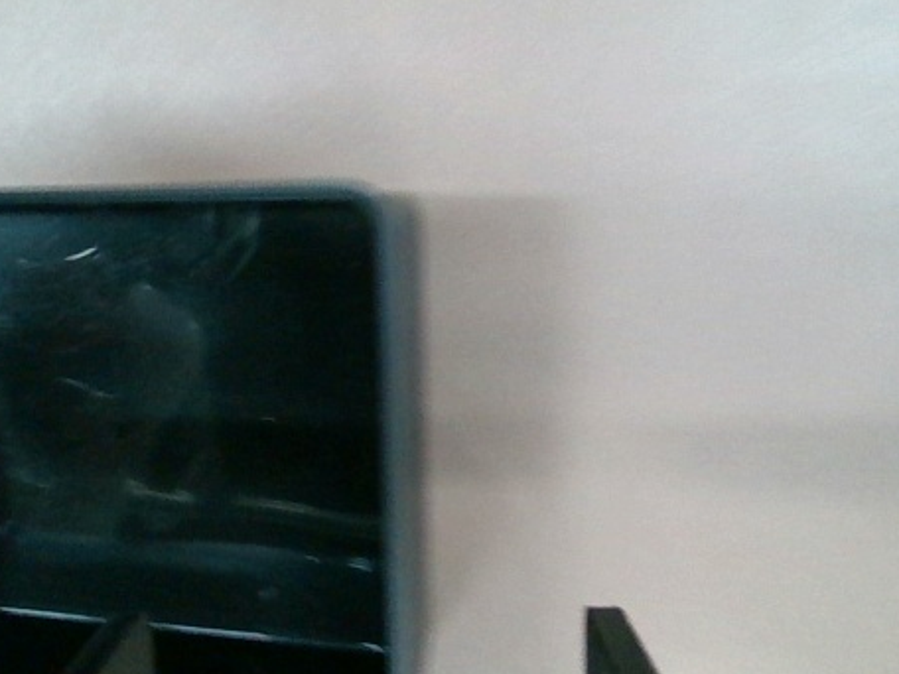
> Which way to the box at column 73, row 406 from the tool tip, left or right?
left
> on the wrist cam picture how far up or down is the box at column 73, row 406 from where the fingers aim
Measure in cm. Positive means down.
-0.7
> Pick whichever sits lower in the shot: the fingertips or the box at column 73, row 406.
the fingertips
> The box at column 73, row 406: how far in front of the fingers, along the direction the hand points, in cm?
20.4
